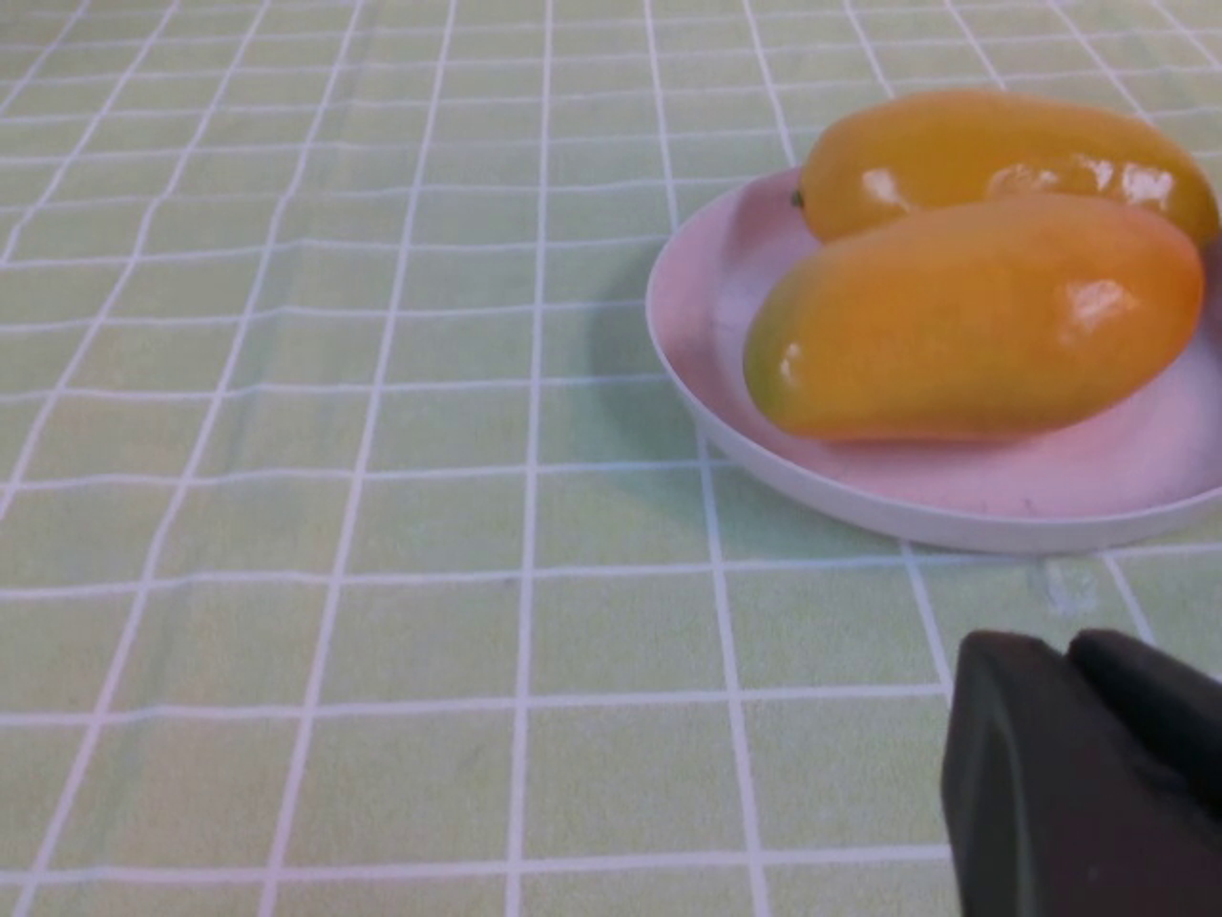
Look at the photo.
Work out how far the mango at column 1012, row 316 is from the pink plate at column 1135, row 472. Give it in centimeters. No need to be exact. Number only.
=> 6
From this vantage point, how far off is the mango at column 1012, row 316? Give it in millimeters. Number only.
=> 273
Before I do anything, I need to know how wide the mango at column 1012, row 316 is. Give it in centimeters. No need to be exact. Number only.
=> 6
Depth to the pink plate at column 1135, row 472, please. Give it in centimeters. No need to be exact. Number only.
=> 30
